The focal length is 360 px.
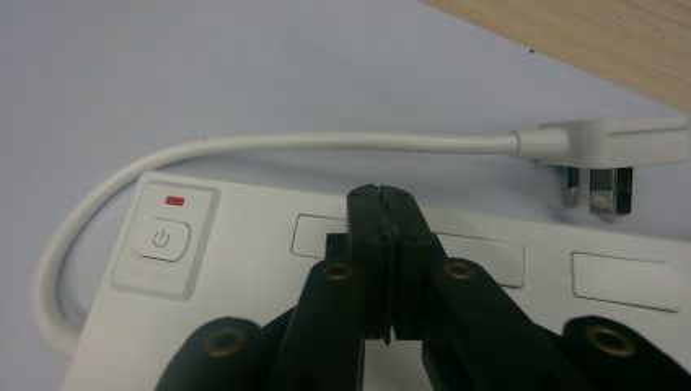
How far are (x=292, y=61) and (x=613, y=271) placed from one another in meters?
0.16

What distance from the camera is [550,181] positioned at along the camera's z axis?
14.6 cm

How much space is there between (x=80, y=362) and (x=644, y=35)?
0.978ft

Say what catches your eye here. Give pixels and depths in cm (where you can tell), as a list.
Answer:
- strip [245, 282]: 11.4 cm
- power button [162, 240]: 11.9 cm
- white plug [607, 153]: 11.2 cm
- cord [284, 145]

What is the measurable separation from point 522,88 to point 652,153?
64mm

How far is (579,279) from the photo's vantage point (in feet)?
0.35

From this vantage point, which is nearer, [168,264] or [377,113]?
[168,264]

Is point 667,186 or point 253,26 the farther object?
point 253,26

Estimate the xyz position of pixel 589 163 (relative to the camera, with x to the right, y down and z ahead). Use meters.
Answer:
(0.080, -0.010, 0.115)

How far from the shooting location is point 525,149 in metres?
0.12

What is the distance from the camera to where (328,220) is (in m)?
0.12

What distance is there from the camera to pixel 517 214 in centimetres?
14.2

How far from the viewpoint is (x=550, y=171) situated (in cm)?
14.7

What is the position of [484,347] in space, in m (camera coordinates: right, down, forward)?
(0.020, 0.022, 0.051)

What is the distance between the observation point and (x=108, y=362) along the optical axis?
10.8cm

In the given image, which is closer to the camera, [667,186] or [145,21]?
[667,186]

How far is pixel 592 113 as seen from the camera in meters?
0.16

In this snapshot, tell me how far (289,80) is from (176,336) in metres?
0.12
